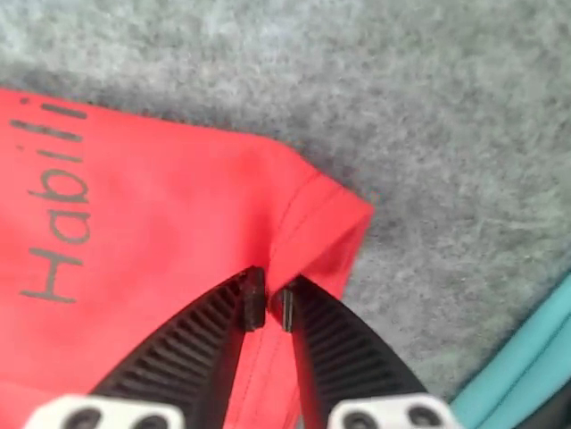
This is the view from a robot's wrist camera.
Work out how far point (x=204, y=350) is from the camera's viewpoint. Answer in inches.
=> 3.7 inches, roughly.
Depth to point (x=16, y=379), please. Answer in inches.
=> Roughly 5.8 inches.
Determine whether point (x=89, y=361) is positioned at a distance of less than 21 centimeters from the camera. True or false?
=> true
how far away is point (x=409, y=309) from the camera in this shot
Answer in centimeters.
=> Around 13.9 centimeters.
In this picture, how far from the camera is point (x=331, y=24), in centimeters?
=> I'd estimate 10.0 centimeters.
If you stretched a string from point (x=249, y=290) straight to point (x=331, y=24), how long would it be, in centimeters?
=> Looks like 7.5 centimeters.
